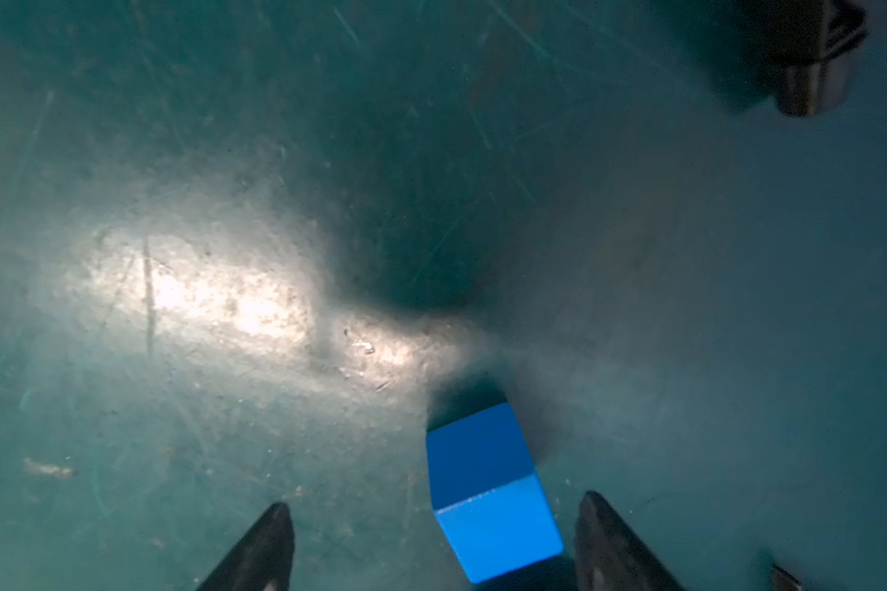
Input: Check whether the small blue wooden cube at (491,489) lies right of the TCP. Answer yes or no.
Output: yes
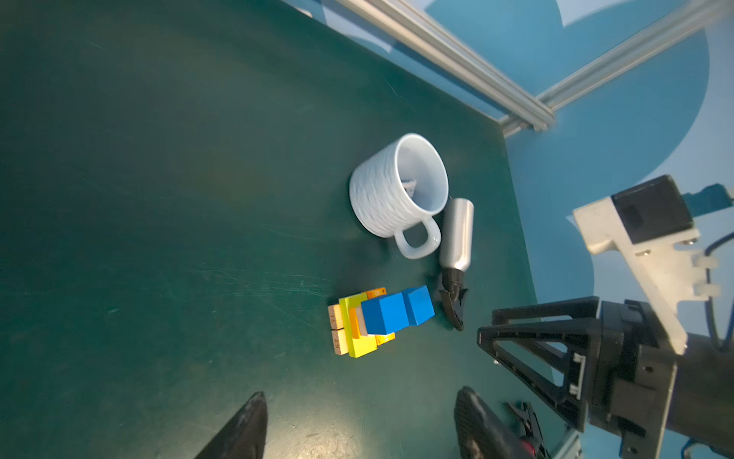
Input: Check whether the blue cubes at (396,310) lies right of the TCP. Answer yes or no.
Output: yes
